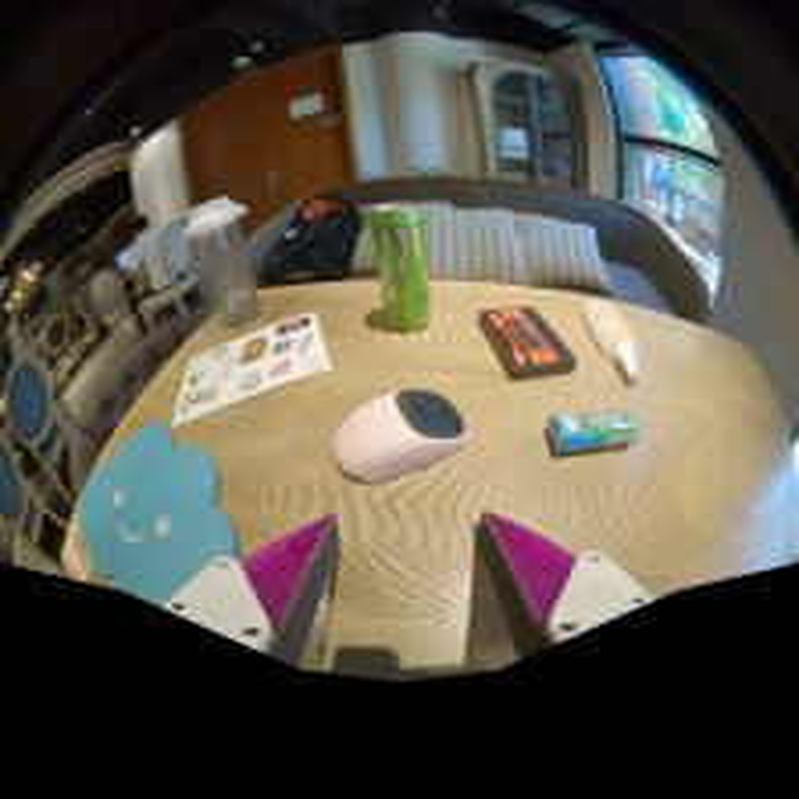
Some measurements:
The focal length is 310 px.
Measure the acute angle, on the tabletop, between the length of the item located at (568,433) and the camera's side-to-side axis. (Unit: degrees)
4

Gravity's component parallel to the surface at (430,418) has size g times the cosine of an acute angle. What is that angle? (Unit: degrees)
66

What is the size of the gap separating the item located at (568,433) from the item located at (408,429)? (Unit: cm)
7

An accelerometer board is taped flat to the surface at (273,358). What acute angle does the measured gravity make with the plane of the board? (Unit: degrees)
89

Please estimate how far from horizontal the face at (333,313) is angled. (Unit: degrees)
0

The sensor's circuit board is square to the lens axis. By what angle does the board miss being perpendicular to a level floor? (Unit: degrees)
45

